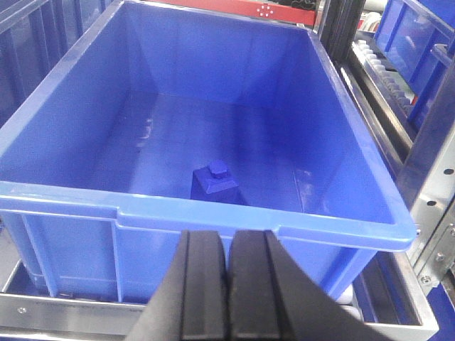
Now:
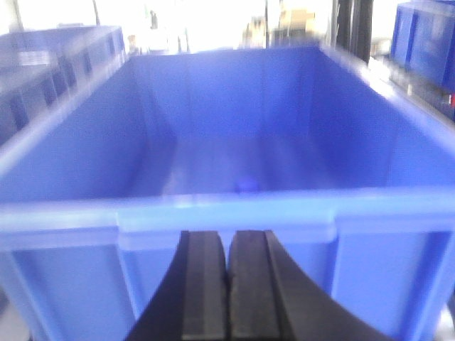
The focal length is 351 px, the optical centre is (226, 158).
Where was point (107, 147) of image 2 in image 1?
[95, 101]
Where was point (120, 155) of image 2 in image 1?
[104, 107]
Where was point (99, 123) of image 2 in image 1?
[90, 79]
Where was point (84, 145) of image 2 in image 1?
[76, 102]
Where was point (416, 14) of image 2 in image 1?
[406, 3]
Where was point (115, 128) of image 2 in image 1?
[103, 81]
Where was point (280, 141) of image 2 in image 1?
[253, 112]
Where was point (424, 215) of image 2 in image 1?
[341, 238]
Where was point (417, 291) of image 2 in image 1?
[327, 279]
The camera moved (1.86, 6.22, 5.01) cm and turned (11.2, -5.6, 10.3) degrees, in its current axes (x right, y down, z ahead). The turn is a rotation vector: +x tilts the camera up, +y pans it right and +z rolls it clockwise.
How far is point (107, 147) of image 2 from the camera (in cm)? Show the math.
In image 1: (95, 101)
Lens distortion: small
Corrected for the turn = (95, 101) rotated by (-11.2, 5.6, -10.3) degrees = (132, 191)
Parallax in y = 191 − 147 = 44 px
Pixels from centre = 191 − 158 = 33 px
Depth = (focal length × move down − pixels from centre × move ahead) / parallax = (351 × 6.22 − 33 × 5.01) / 44 = (2183.22 − 165.33) / 44 = 2017.89 / 44 = 45.9 cm
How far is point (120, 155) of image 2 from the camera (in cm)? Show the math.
In image 1: (104, 107)
Lens distortion: small
Corrected for the turn = (104, 107) rotated by (-11.2, 5.6, -10.3) degrees = (141, 195)
Parallax in y = 195 − 155 = 40 px
Pixels from centre = 195 − 158 = 37 px
Depth = (focal length × move down − pixels from centre × move ahead) / parallax = (351 × 6.22 − 37 × 5.01) / 40 = (2183.22 − 185.37) / 40 = 1997.85 / 40 = 49.9 cm
